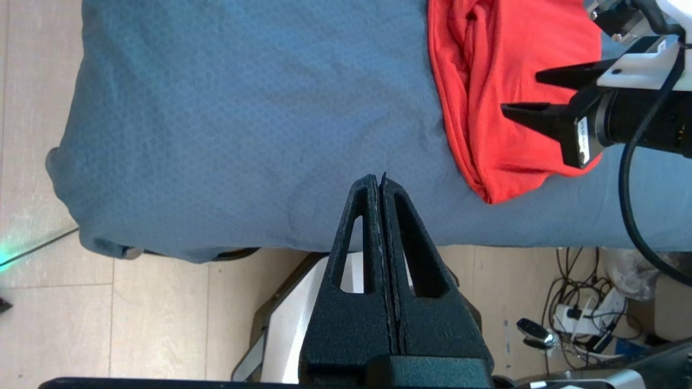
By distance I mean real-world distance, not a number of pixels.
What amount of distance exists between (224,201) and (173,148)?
0.203 feet

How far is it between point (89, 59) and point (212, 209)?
0.497 feet

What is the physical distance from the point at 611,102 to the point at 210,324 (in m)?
0.859

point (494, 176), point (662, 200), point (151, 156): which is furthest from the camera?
point (662, 200)

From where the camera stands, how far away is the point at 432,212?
39.6 centimetres

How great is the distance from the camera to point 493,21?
0.362 meters

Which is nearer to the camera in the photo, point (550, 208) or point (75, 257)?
point (550, 208)

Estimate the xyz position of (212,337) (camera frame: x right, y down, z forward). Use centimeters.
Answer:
(-31.2, 32.7, 83.5)

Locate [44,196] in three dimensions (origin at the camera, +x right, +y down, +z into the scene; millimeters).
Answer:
(-566, -7, 665)

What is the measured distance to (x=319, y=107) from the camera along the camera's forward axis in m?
0.332

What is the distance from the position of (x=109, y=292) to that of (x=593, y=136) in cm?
90.1

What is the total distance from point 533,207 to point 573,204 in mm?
72

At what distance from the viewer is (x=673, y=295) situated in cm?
117.0

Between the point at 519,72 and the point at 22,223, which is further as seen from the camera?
the point at 22,223

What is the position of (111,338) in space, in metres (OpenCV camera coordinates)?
(-0.506, 0.302, 0.767)

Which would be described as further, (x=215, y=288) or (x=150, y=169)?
(x=215, y=288)

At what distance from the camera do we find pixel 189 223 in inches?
12.72

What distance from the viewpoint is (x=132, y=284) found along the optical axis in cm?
78.8

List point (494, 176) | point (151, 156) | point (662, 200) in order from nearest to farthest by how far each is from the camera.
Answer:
point (151, 156)
point (494, 176)
point (662, 200)

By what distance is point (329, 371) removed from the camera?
68mm

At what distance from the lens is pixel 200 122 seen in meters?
0.296

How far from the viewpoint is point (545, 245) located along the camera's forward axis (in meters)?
0.532

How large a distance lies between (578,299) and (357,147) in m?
1.230
